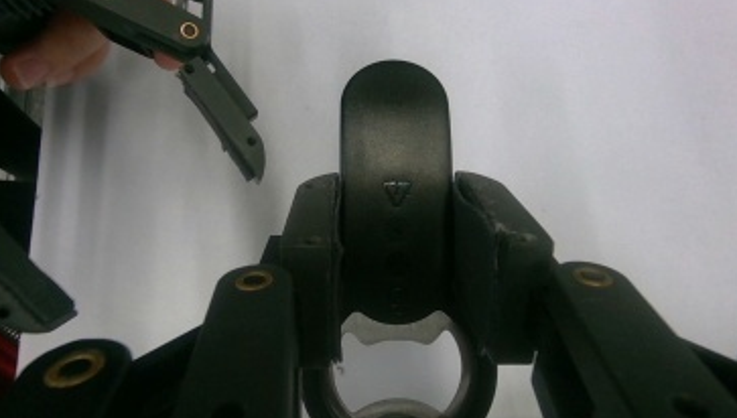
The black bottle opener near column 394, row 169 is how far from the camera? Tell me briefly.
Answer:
The black bottle opener near column 394, row 169 sits 9.5 cm from the camera.
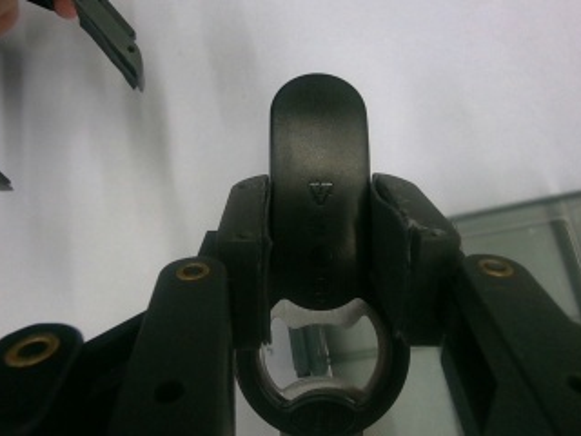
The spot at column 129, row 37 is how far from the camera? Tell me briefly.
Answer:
The spot at column 129, row 37 sits 16.7 cm from the camera.
